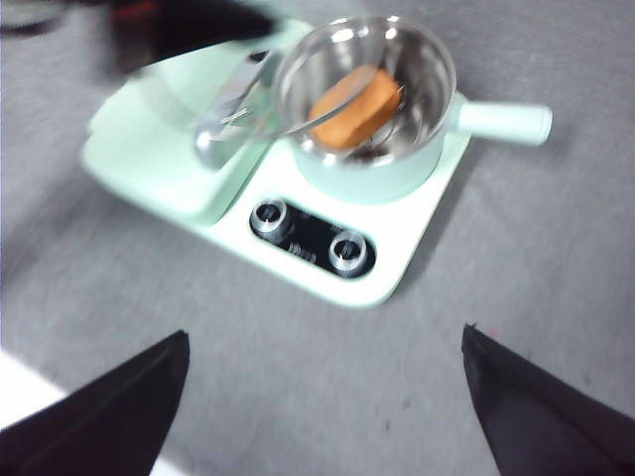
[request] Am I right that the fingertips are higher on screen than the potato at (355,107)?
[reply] No.
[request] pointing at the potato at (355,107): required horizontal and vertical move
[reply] Approximately 1.0 inches right and 1.5 inches up.
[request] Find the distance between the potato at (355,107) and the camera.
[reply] The depth is 14.9 inches.
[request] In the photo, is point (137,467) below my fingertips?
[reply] Yes.
